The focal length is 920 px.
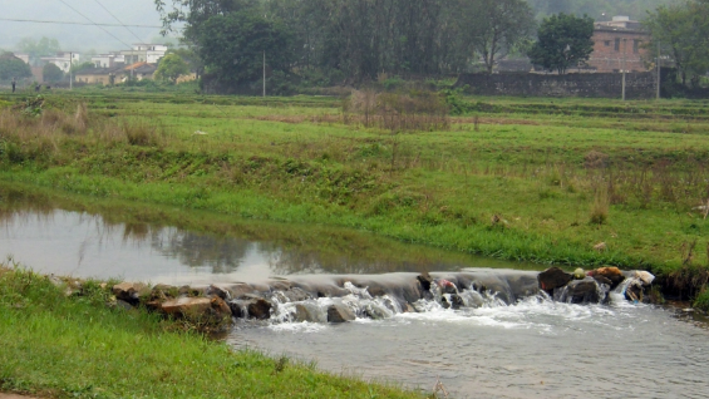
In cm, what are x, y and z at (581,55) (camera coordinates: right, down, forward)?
(1393, -883, 5738)

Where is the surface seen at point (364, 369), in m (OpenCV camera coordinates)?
(0.12, 2.03, 10.89)

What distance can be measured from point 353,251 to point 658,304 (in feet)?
19.7

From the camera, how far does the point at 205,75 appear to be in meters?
69.5

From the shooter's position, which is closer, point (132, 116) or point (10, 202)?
point (10, 202)

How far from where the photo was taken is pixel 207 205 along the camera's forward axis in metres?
23.7

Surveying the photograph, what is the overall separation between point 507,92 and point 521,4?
1216cm

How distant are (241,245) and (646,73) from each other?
3999 cm

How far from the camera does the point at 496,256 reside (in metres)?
18.7

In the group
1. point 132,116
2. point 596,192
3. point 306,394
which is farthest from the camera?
point 132,116

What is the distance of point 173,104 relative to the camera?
163ft

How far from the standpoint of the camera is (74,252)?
17.6 meters

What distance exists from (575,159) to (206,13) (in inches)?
2086

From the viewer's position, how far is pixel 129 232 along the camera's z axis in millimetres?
20132

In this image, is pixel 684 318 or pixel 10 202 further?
pixel 10 202

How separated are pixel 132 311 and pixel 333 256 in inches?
264

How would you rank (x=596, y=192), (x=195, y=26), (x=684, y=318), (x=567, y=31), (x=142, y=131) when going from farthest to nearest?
(x=195, y=26), (x=567, y=31), (x=142, y=131), (x=596, y=192), (x=684, y=318)

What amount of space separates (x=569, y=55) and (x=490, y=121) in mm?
21565

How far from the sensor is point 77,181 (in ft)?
88.5

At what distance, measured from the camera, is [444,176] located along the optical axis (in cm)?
2351

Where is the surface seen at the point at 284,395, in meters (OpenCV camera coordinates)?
(-0.61, 1.70, 7.87)

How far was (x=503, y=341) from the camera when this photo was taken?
41.9 feet
